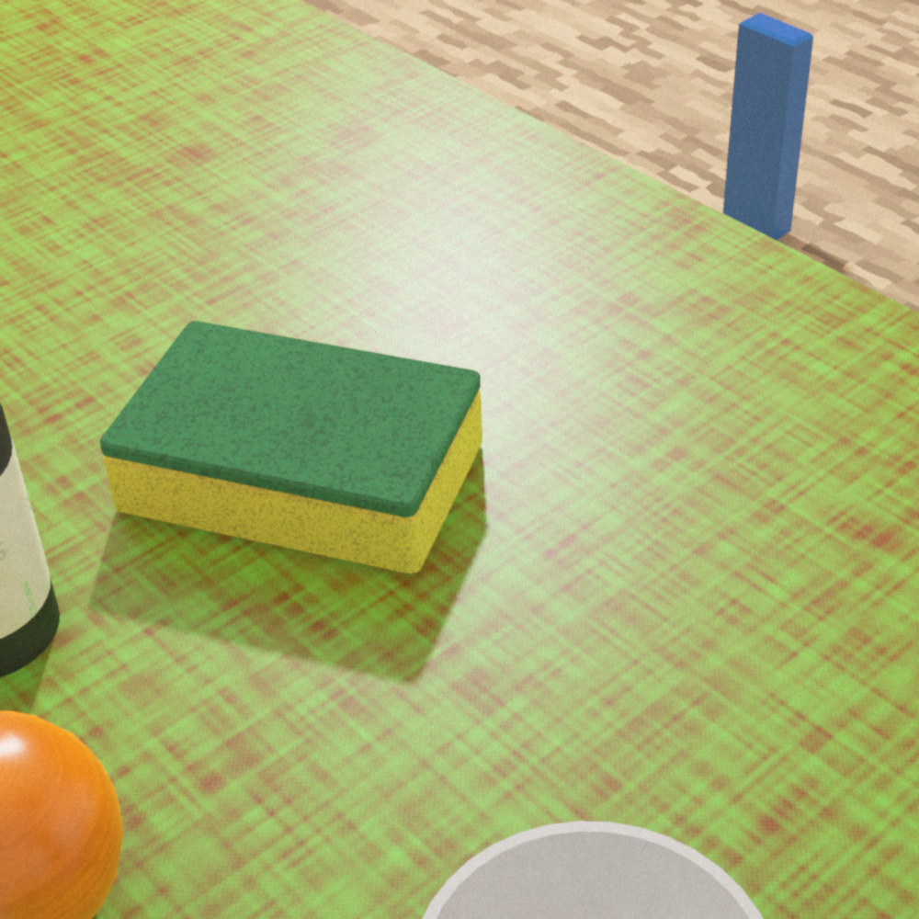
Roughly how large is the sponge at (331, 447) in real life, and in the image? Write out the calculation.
Physical span ~ 11.0 cm
Opposite edges: (126, 404), (465, 476)
Span in pixels = sqrt((465 - 126)**2 + (476 - 404)**2) = 347 px
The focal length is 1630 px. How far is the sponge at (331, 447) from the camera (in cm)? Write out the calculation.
Distance from the camera = focal length * physical span / span in pixels = 1630 * 11.0 / 347 = 51.7 cm
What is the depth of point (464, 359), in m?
0.577
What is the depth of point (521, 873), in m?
0.400
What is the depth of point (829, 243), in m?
1.798
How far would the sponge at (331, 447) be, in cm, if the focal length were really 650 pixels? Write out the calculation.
Distance from the camera = focal length * physical span / span in pixels = 650 * 11.0 / 347 = 20.6 cm
